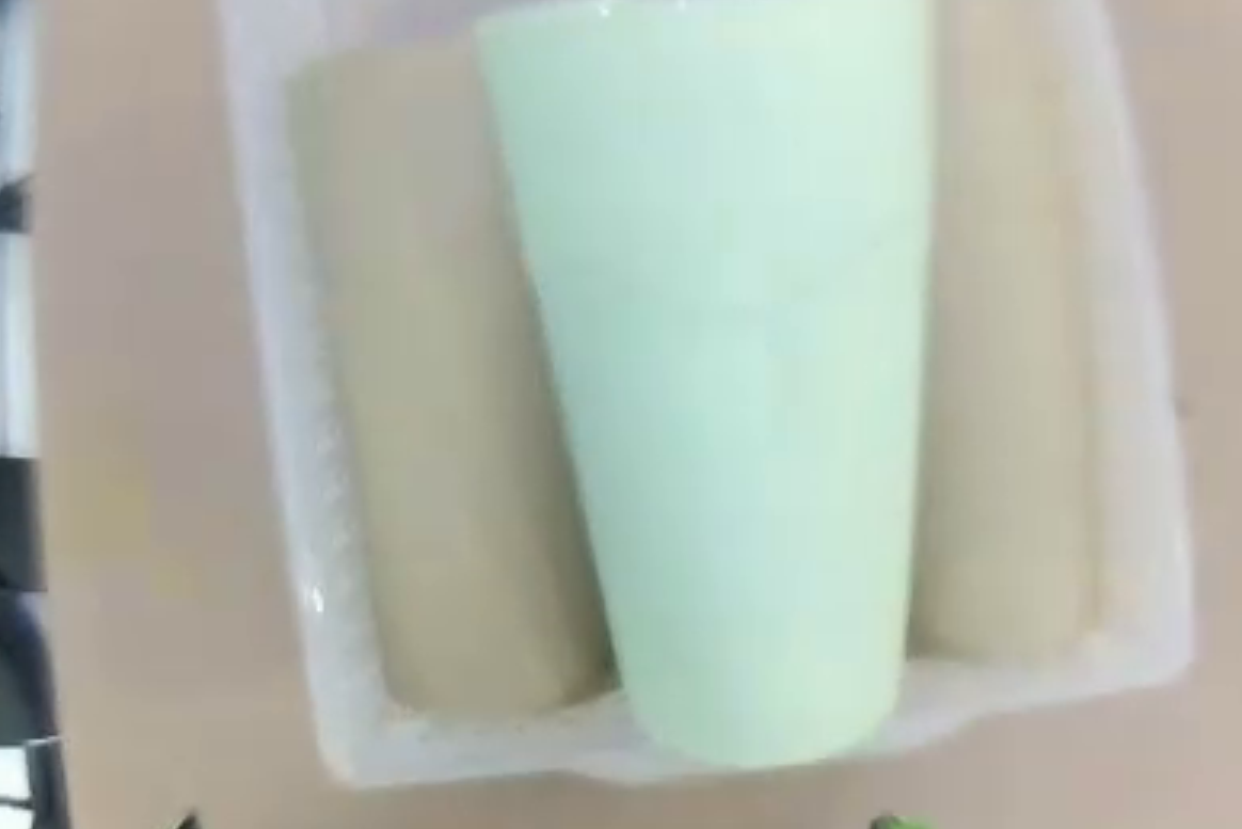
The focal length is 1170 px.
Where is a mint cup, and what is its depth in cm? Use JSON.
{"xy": [728, 363], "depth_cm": 19.0}
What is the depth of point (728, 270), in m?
0.183
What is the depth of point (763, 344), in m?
0.188
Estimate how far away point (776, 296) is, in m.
0.185
